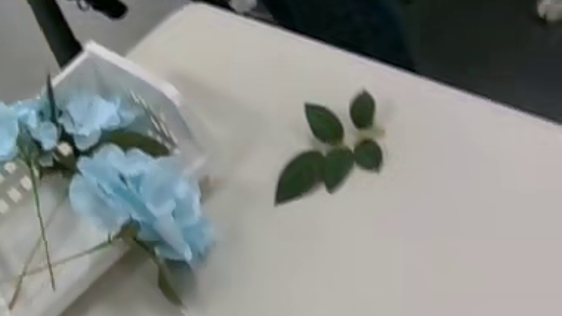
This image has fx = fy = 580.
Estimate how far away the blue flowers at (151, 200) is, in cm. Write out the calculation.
True size ≈ 16.2 cm
Edge pixels: (79, 160), (211, 234)
Apparent size = √((211 − 79)² + (234 − 160)²) = 151 px
Depth = focal length × true size / apparent size = 580 × 16.2 / 151 = 62.2 cm
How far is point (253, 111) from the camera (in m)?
0.754
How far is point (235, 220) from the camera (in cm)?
65.7
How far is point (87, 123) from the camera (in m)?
0.714
